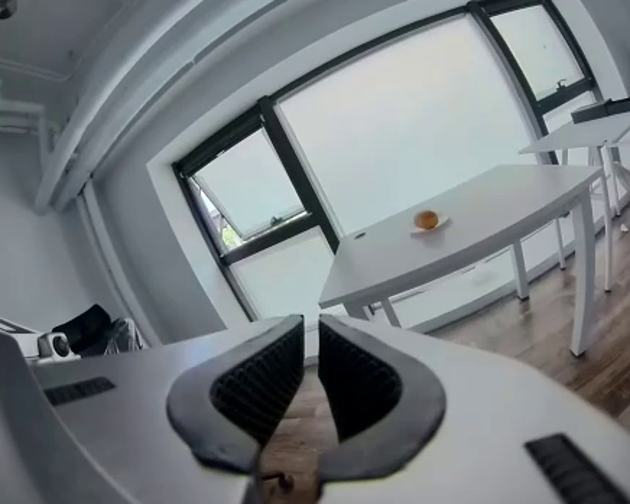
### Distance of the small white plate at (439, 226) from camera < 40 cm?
No

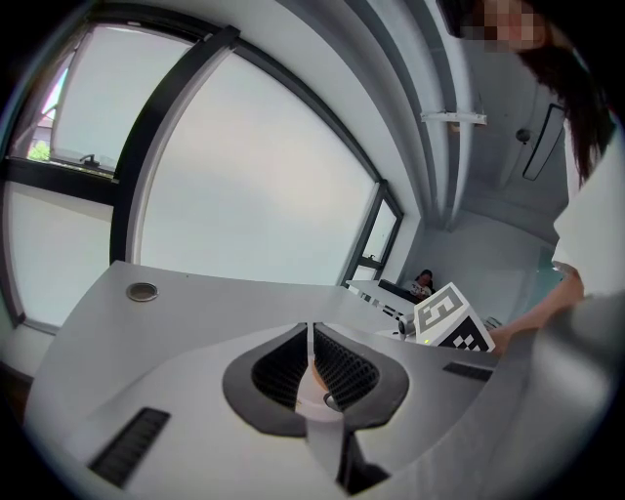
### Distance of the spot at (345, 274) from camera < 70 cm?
No

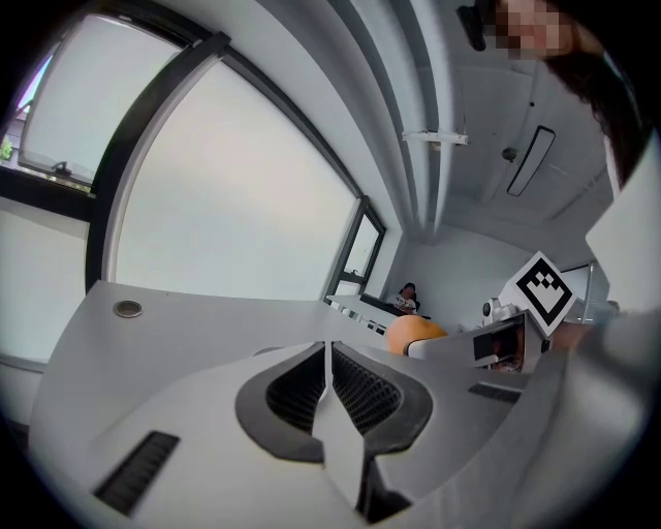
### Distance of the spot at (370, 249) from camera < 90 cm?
No

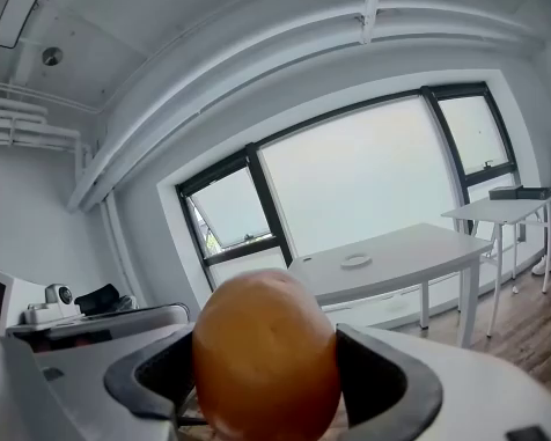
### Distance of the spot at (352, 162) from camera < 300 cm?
Yes

